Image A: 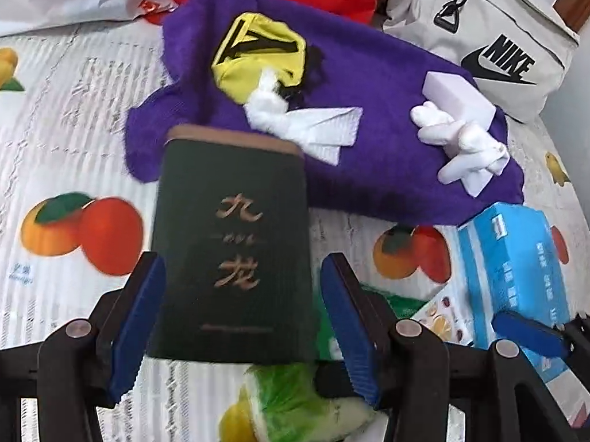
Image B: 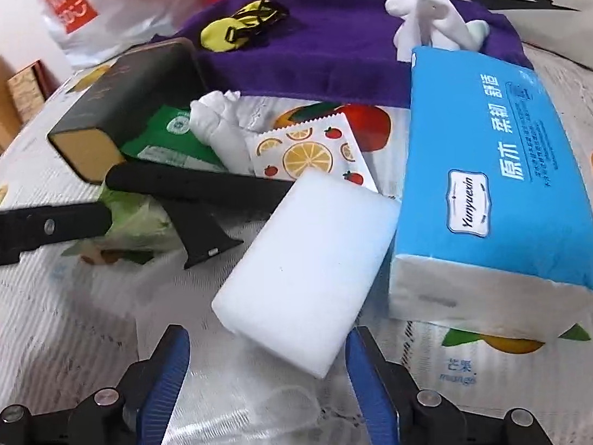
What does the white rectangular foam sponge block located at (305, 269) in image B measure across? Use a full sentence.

The estimated width of the white rectangular foam sponge block located at (305, 269) in image B is 1.9 inches.

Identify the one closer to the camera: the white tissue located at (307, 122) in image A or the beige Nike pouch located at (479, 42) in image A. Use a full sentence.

In the comparison between the white tissue located at (307, 122) in image A and the beige Nike pouch located at (479, 42) in image A, the closer to the camera is the white tissue.

